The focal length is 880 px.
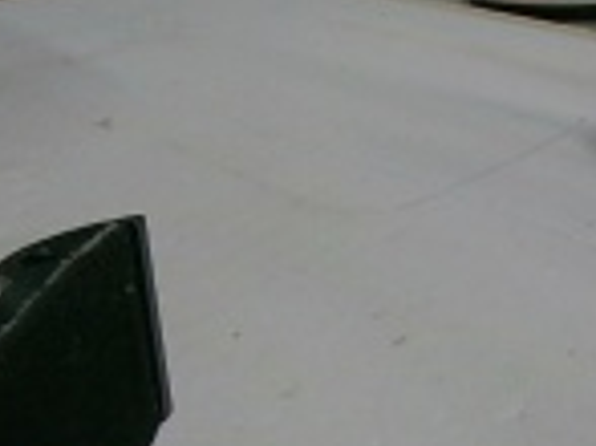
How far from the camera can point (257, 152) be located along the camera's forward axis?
36.5 cm

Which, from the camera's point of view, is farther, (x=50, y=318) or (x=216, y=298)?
(x=216, y=298)

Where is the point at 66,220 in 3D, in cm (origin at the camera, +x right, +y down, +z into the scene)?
(-7.6, -0.1, 32.5)

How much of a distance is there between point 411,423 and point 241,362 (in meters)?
0.052

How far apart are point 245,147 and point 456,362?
0.177 meters

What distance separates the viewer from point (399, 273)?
0.868 ft

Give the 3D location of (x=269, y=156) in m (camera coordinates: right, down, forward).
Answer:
(-0.010, -0.027, 0.361)

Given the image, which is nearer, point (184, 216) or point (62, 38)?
point (184, 216)

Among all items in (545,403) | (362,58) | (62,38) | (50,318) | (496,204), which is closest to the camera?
(50,318)

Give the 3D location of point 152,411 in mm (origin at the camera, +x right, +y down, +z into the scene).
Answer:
(-15, 20, 97)

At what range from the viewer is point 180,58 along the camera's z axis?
0.506 meters

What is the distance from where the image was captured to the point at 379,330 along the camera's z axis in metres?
0.239

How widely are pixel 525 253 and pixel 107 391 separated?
0.199 metres

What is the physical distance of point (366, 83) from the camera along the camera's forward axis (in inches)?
17.24

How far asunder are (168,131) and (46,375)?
1.070ft

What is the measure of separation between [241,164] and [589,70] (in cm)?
18.7

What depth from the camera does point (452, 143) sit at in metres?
0.354

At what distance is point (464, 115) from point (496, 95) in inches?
1.27

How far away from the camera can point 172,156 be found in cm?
37.1

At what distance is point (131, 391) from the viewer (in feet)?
0.306

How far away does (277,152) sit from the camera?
1.192 ft

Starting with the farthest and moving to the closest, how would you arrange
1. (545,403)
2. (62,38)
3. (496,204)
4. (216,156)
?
(62,38) > (216,156) > (496,204) > (545,403)

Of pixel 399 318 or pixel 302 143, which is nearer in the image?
pixel 399 318
